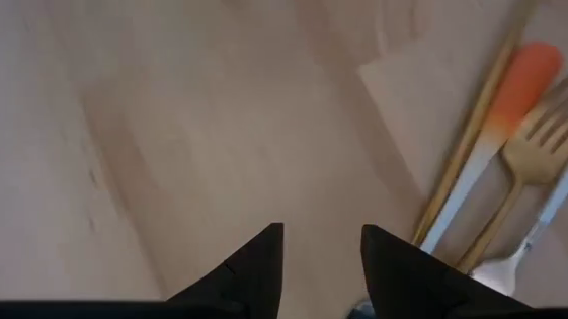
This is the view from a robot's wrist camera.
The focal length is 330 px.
forward distance from the jaw tips along the tool axis to the gold fork @ (556, 126) = 2.3 inches
EE-frame vertical error the gold fork @ (556, 126) = 1.2 inches up
